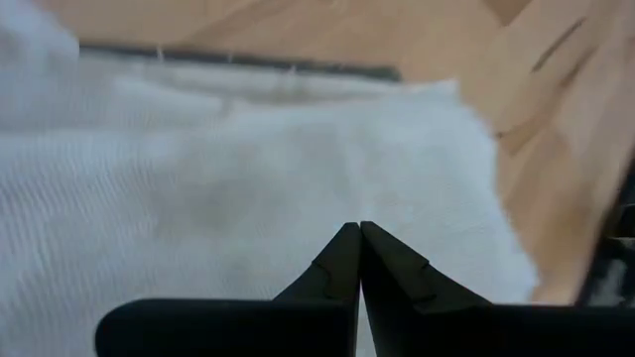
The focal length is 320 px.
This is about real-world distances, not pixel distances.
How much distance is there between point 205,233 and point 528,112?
291mm

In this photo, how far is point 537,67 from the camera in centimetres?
30.9

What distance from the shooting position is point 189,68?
174mm

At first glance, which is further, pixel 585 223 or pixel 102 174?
pixel 585 223

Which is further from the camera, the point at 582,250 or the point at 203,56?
the point at 582,250

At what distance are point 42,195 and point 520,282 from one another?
296 millimetres

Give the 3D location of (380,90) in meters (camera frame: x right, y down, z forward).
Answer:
(0.042, -0.063, 0.224)

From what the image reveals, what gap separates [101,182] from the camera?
14.5 centimetres

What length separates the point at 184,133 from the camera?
166mm

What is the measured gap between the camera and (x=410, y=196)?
215 mm

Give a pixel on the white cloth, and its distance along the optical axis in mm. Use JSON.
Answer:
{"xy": [248, 169], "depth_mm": 175}

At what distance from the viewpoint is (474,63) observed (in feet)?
0.89

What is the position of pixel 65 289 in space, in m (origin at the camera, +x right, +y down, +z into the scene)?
(-0.106, 0.045, 0.132)

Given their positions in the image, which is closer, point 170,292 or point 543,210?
point 170,292

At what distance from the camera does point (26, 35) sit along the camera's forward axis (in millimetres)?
146

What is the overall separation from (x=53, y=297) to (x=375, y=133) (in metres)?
0.19

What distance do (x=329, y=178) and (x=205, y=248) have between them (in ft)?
0.26

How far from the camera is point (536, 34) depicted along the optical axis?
12.58 inches
